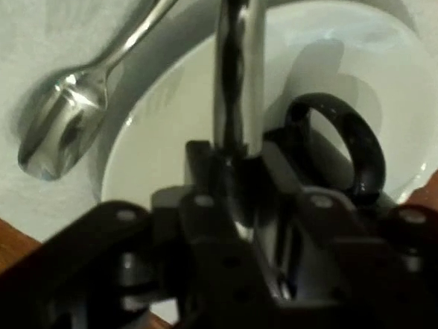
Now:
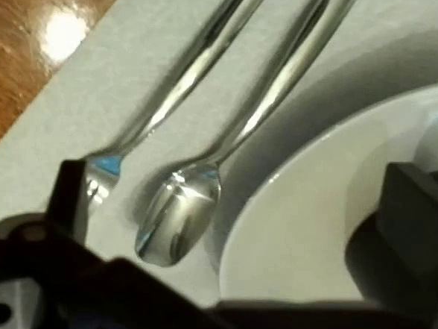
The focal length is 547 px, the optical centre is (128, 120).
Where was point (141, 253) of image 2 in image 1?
[26, 167]
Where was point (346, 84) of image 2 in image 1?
hidden
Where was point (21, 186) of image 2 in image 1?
out of view
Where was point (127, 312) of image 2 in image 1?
on the gripper
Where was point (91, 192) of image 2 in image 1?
out of view
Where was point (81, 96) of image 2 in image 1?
out of view
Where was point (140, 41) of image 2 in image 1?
out of view
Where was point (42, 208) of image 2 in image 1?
out of view
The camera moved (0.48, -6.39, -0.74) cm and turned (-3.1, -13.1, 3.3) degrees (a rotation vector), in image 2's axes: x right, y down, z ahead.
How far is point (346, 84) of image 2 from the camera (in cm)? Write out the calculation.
Same point in image 1: hidden, so can't triangulate
Estimated depth ≈ 27.5 cm
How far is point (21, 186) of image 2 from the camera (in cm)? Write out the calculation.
Same point in image 1: out of view, so can't triangulate
Estimated depth ≈ 28.8 cm
